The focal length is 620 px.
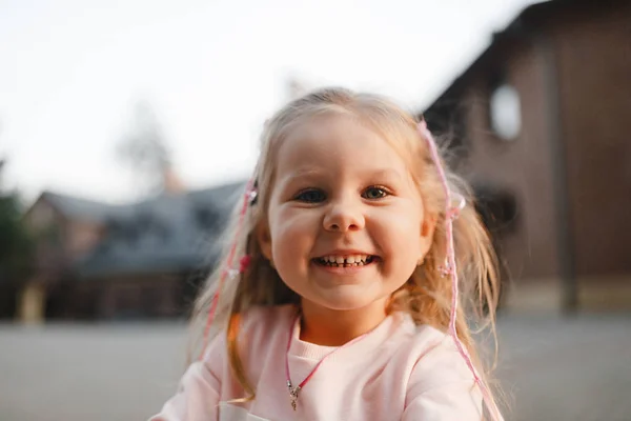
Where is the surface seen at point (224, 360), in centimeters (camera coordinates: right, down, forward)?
(-22, 36, 146)

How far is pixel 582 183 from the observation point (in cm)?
1132

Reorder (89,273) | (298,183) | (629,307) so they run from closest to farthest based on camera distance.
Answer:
(298,183)
(629,307)
(89,273)

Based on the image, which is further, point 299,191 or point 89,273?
point 89,273

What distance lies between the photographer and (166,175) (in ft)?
91.2

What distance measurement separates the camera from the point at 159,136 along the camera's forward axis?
27.8 meters

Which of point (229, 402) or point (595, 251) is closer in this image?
point (229, 402)

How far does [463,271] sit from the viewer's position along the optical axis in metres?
1.73

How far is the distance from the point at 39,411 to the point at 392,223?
2.38 m

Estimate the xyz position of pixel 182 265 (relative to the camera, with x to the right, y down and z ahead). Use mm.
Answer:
(-4947, 2053, 22891)

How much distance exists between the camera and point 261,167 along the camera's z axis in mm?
1479

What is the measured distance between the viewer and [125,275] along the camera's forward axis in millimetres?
23984

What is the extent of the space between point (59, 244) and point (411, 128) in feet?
88.0

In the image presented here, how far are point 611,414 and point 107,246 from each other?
25.9 meters

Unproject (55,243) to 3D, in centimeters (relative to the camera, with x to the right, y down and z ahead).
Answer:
(-1075, 137, 2542)

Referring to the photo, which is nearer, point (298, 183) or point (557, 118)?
point (298, 183)

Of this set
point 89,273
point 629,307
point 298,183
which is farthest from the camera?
point 89,273

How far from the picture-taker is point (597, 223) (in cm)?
1116

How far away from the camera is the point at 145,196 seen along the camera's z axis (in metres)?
27.8

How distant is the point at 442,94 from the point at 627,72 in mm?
9630

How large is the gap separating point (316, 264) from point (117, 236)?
26.9 meters

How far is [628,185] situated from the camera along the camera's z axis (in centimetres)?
1098

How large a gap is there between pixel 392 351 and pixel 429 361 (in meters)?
0.09
